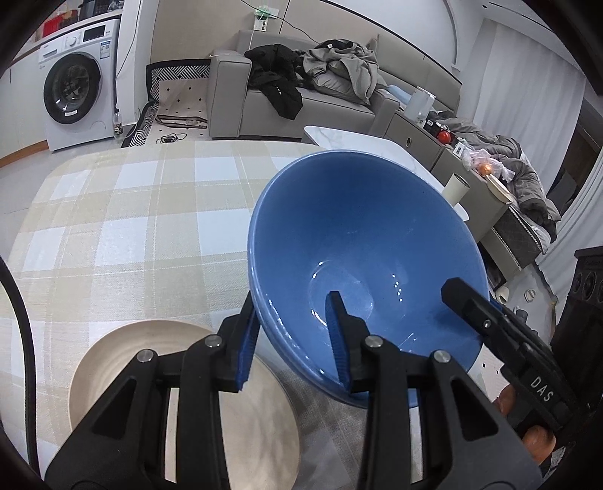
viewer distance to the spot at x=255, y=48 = 52.0 in
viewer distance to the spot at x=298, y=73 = 68.9 in
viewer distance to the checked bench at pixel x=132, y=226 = 12.2 in
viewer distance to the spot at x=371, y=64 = 66.6 in
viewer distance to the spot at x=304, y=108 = 64.8 in
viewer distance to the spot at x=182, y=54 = 61.3 in
